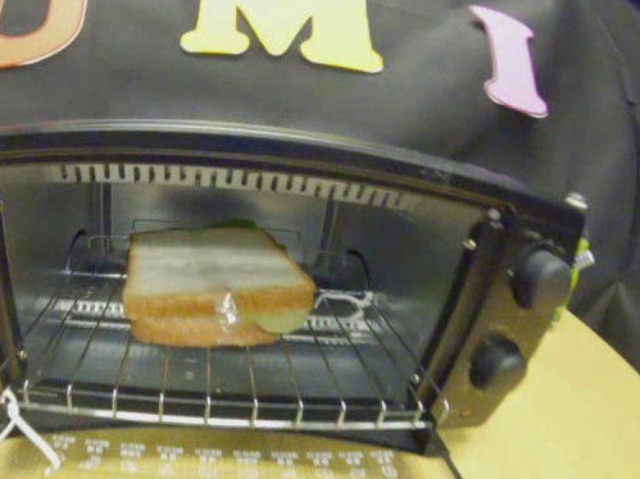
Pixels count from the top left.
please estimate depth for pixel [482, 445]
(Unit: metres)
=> approx. 0.269 m
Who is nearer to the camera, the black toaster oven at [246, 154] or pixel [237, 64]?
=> the black toaster oven at [246, 154]
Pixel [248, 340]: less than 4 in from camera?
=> no
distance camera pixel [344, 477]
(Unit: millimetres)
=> approx. 210 mm
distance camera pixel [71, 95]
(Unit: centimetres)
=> approx. 58.0 cm
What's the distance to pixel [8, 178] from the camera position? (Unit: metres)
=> approx. 0.157 m
